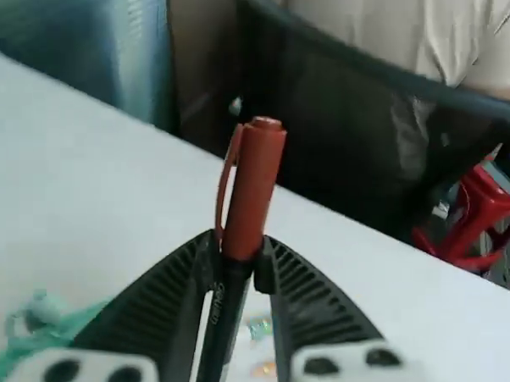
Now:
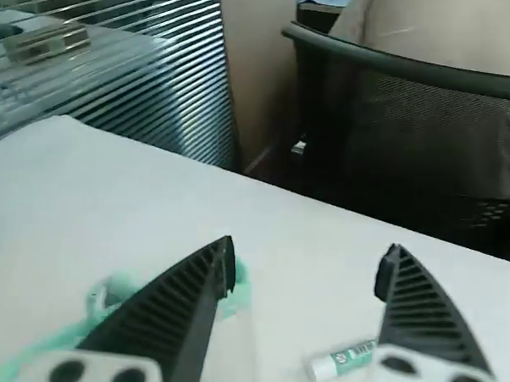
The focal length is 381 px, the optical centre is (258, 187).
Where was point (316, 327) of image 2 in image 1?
hidden
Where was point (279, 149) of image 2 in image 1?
[218, 95]
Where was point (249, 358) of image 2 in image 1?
hidden
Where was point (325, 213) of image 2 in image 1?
hidden
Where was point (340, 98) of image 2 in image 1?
[283, 68]
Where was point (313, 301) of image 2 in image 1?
hidden
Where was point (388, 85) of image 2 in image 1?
[328, 63]
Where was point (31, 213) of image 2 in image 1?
out of view
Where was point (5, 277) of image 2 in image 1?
out of view
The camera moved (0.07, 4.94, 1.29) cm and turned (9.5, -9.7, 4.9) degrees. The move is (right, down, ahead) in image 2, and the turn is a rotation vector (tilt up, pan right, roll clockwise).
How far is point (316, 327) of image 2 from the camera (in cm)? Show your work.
In image 1: hidden, so can't triangulate
Depth by eye ≈ 39.2 cm
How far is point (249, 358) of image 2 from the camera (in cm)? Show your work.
In image 1: hidden, so can't triangulate
Depth by eye ≈ 36.8 cm
